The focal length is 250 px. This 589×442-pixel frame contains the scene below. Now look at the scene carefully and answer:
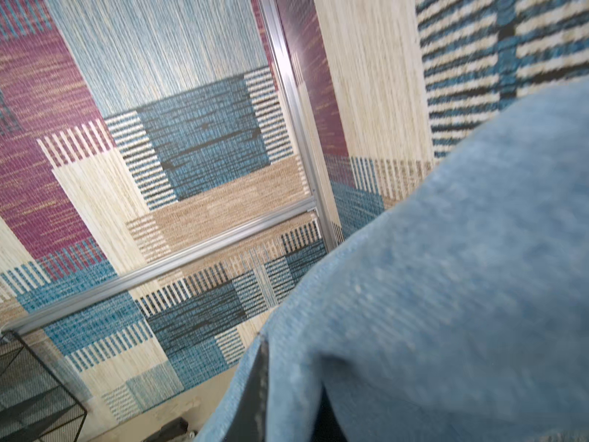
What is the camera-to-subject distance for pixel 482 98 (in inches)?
8.99

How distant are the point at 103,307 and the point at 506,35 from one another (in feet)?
2.858

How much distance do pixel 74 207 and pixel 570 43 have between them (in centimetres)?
79.0

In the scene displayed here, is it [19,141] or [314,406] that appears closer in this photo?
[314,406]

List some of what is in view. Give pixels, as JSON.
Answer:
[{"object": "denim trousers", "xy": [468, 268]}]

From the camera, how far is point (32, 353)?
0.581 m

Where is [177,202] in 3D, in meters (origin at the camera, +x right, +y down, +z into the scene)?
(-0.303, -0.046, 0.624)

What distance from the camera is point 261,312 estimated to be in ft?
2.595

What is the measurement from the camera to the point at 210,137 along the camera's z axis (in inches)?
24.03

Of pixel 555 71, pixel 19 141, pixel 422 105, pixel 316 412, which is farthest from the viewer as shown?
pixel 19 141

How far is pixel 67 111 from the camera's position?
49.5 cm

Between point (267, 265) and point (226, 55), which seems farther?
point (267, 265)

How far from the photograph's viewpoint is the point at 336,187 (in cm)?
61.6

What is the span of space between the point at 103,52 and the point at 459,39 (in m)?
0.631

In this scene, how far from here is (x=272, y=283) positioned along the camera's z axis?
2.545 feet

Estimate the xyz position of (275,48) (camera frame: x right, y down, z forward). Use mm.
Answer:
(-49, -393, 600)

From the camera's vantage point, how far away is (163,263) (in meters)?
0.622

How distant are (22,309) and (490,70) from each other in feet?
3.129
